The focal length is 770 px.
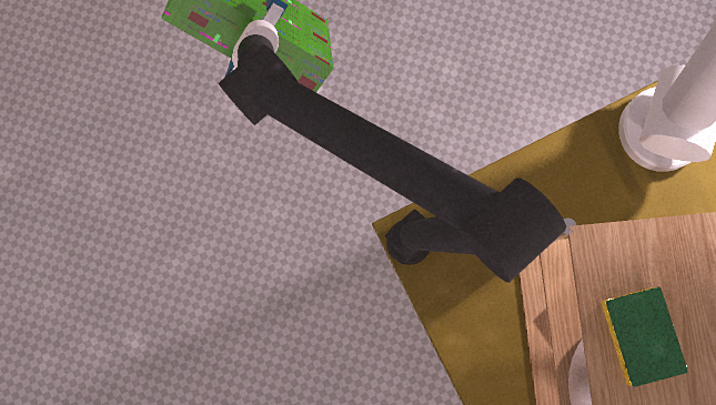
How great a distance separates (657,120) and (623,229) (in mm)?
327

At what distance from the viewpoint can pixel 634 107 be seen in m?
1.298

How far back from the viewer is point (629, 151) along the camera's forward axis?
4.270 ft

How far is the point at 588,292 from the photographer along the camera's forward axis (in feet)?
3.043

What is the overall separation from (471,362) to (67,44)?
1.561 meters

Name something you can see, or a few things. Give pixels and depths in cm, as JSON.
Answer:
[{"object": "box", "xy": [237, 2], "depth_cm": 95.4}, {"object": "sponge", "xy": [644, 336], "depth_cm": 89.2}]

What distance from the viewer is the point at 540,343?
1.267m

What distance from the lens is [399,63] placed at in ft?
7.128

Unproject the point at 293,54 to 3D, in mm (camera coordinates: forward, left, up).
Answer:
(973, 82, 187)

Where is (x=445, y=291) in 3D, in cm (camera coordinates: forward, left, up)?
(129.3, -14.8, -14.9)

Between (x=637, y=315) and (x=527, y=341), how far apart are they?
0.394 metres

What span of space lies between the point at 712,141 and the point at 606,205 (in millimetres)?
205

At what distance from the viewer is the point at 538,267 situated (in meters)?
1.287

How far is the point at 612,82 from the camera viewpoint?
2147 millimetres

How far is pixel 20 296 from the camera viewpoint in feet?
6.886
